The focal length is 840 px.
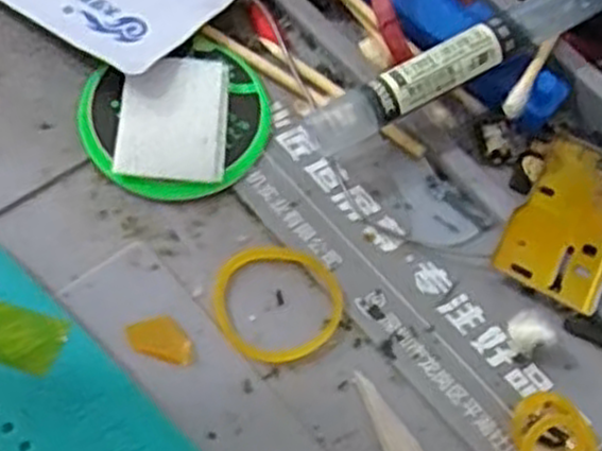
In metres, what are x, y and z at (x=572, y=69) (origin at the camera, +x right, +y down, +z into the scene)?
(0.059, -0.034, 0.178)

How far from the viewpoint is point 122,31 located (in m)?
0.172

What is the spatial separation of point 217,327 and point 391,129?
2.11 inches

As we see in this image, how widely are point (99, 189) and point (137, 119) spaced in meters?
0.016

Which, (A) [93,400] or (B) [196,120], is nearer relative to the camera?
(A) [93,400]

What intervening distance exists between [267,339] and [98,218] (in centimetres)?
4.0

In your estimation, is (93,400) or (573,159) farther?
(573,159)

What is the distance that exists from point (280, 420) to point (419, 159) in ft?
0.201

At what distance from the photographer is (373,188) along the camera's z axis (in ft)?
0.555

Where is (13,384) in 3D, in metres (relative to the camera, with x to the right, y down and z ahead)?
(-0.047, 0.026, 0.139)

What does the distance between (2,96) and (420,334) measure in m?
0.095

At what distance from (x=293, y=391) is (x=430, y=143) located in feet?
0.194

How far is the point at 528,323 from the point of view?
15.2 cm

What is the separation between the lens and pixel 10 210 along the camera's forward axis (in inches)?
6.29

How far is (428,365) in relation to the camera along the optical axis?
0.502 feet

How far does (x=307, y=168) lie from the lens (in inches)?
6.70

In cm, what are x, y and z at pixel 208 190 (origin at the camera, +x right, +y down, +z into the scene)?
(-1.8, -0.7, 16.5)

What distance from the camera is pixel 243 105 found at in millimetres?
174

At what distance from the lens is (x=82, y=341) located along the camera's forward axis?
0.143 m

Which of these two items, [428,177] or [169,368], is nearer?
[169,368]

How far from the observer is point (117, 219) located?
0.162 metres
